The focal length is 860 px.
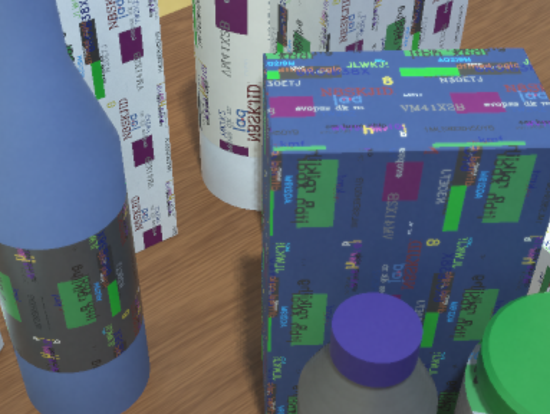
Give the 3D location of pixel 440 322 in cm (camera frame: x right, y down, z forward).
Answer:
(6.5, 4.5, 33.8)

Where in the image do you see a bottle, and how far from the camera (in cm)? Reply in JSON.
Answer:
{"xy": [45, 174], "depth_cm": 29.7}

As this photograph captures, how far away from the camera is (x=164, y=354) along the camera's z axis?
0.42m

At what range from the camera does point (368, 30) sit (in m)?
0.37

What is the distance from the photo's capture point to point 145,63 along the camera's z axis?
15.85 inches

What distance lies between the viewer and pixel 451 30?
407 millimetres

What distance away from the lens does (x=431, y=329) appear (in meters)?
0.34

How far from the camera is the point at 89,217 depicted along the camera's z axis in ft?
1.03

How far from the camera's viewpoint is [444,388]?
14.51 inches

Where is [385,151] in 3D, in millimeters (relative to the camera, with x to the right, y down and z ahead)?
(36, -18, 278)

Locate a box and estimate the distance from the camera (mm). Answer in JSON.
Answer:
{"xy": [399, 200], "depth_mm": 293}

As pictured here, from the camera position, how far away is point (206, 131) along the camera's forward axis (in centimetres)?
48.5

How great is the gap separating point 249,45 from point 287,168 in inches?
6.40
